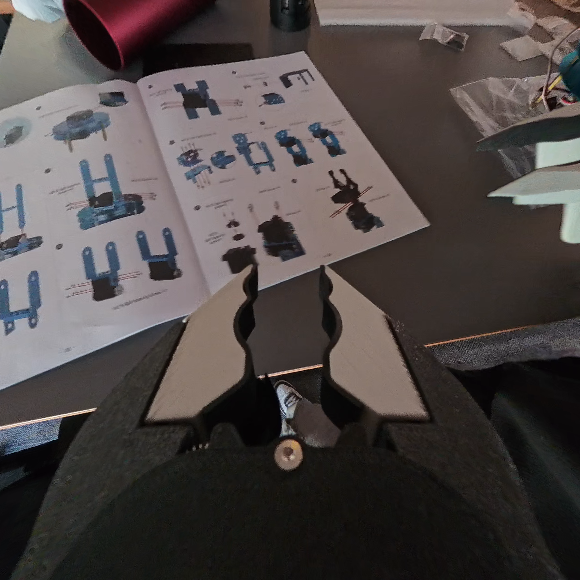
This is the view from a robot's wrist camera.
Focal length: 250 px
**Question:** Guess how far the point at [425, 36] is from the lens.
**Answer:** About 13.8 in

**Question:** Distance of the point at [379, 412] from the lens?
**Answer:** About 2.5 in

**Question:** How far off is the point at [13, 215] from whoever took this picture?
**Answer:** About 8.6 in

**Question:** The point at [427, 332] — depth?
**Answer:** About 8.0 in

